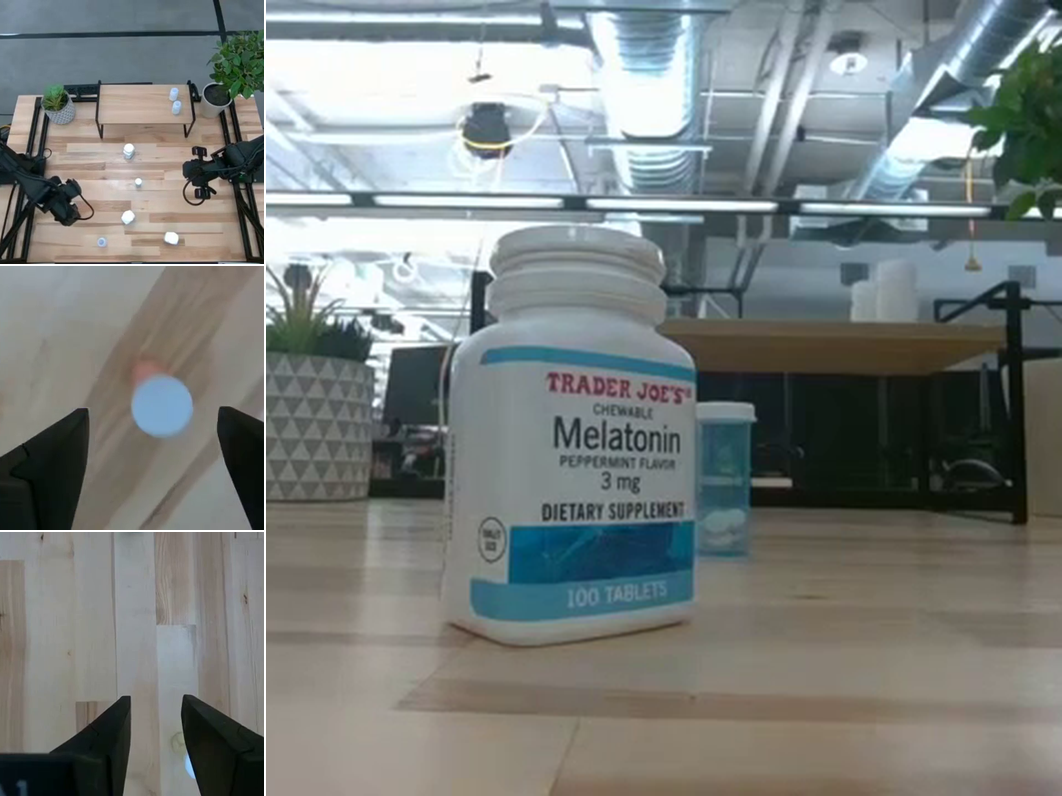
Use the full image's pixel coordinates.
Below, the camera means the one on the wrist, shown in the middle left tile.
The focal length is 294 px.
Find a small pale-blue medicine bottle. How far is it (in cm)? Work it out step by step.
Pixel: (162, 405)
Opposite edges: (131, 398), (192, 398)
Span in pixels = 192 − 131 = 61 px
Physical span ≈ 2.6 cm
Depth = focal length × physical span ÷ span in pixels = 294 × 2.6 ÷ 61 = 12.5 cm
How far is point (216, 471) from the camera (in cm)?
20.1
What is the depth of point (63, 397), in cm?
18.6
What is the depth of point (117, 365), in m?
0.183
